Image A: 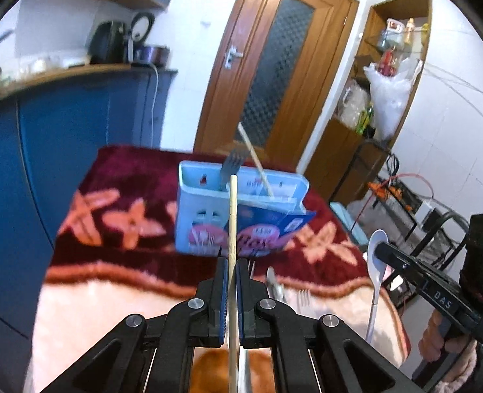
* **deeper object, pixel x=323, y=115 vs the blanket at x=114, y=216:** pixel x=323, y=115
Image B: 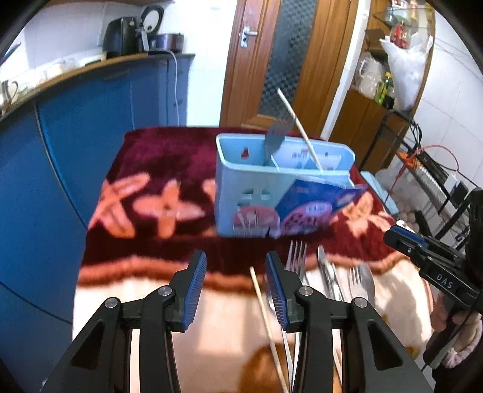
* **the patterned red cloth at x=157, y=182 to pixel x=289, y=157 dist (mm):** 205
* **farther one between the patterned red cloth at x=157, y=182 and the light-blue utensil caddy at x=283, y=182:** patterned red cloth
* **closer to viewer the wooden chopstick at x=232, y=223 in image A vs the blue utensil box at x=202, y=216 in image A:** wooden chopstick
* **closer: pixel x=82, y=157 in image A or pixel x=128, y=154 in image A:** pixel x=128, y=154 in image A
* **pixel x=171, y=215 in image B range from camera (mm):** 254
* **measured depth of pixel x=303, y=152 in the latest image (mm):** 226
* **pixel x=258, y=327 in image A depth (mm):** 65
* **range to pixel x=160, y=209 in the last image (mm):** 251
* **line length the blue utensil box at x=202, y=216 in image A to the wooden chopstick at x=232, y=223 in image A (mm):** 105
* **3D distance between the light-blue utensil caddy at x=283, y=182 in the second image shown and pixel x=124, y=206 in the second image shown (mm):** 223
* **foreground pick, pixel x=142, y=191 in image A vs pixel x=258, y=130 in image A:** pixel x=142, y=191 in image A
